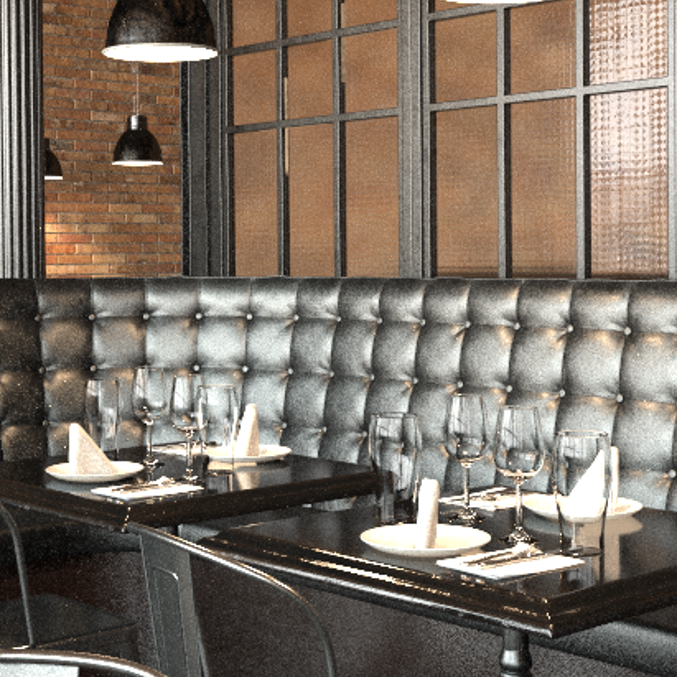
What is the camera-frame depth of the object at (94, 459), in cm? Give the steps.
Opposite edges: (68, 426), (138, 473)
Physical size across the line of sight: about 20.2 cm
Size in pixels = sqrt((138 - 68)^2 + (473 - 426)^2) = 84 px
Focal length: about 1460 px
Distance from the camera = focal length * physical size / size in pixels = 1460 * 20.2 / 84 = 351.1 cm
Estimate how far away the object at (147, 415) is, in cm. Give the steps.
Opposite edges: (163, 368), (150, 476)
Physical size across the line of sight: about 27.4 cm
Size in pixels = sqrt((163 - 150)^2 + (476 - 368)^2) = 109 px
Distance from the camera = focal length * physical size / size in pixels = 1460 * 27.4 / 109 = 367.0 cm
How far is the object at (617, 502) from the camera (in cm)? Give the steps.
Opposite edges: (523, 505), (619, 453)
Physical size across the line of sight: about 21.8 cm
Size in pixels = sqrt((619 - 523)^2 + (505 - 453)^2) = 109 px
Distance from the camera = focal length * physical size / size in pixels = 1460 * 21.8 / 109 = 292.0 cm
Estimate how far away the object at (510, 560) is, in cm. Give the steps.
Opposite edges: (438, 565), (584, 560)
Physical size across the line of sight: about 24.7 cm
Size in pixels = sqrt((584 - 438)^2 + (565 - 560)^2) = 146 px
Distance from the camera = focal length * physical size / size in pixels = 1460 * 24.7 / 146 = 247.0 cm
